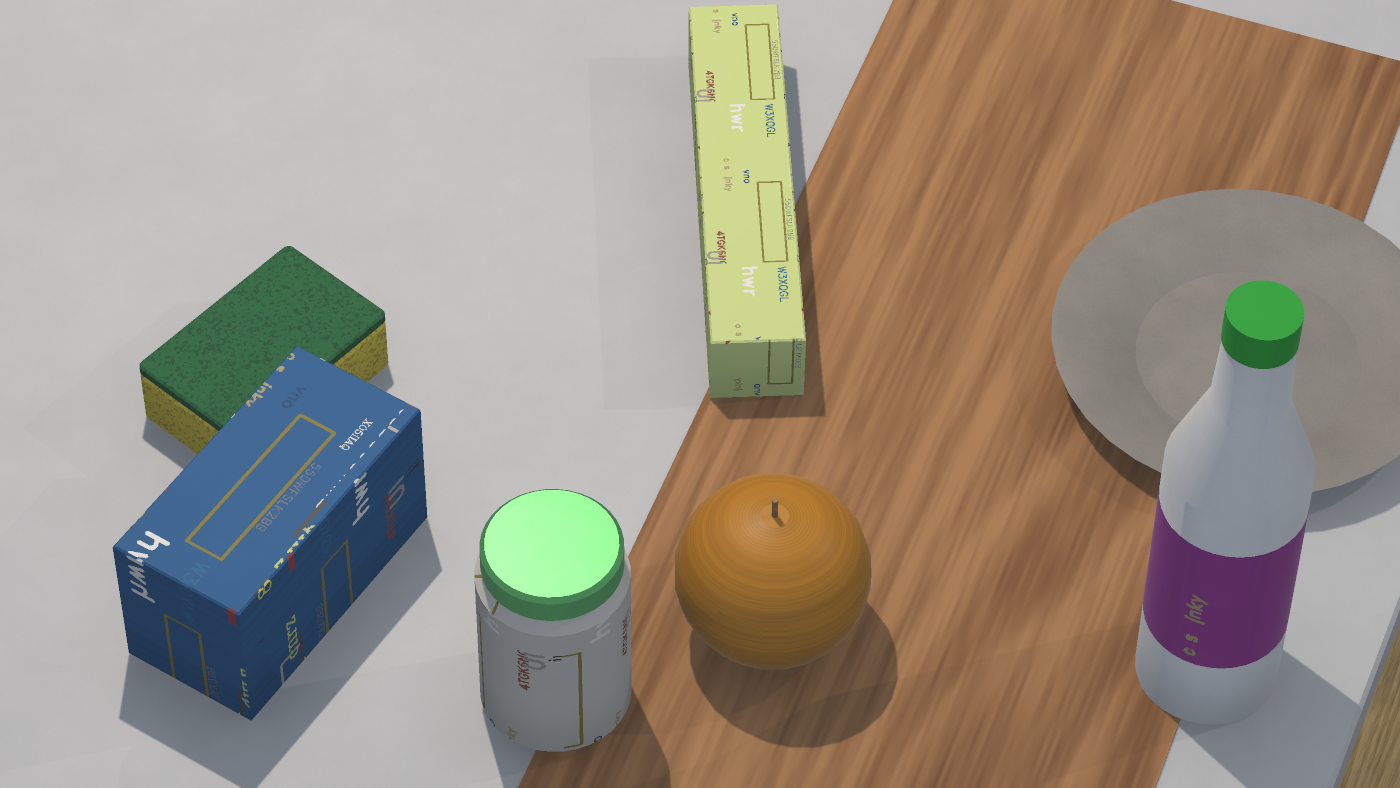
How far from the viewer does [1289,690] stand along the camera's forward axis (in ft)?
6.15

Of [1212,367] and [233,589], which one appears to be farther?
[1212,367]

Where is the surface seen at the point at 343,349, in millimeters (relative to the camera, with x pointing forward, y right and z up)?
(1942, -155, 19)

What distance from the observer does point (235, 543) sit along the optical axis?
1825 millimetres

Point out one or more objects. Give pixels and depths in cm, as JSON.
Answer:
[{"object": "jar", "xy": [553, 620], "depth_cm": 177.8}, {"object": "box", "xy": [272, 532], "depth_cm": 182.9}]

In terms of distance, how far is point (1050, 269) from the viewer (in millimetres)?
2020

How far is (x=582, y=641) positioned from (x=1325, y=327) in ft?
1.33

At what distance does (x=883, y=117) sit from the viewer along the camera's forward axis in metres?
2.08

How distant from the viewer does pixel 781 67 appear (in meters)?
2.04

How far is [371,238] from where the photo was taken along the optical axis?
2.03m

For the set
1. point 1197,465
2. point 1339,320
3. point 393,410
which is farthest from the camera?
point 1339,320

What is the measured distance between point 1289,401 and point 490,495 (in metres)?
0.38

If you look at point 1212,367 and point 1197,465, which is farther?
point 1212,367

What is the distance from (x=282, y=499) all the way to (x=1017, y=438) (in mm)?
333

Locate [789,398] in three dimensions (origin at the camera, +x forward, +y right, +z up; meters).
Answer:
(1.971, 0.039, -0.002)

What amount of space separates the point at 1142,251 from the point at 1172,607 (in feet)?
0.81

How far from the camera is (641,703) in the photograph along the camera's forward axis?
1867mm

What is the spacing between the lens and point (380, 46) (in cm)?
210.5
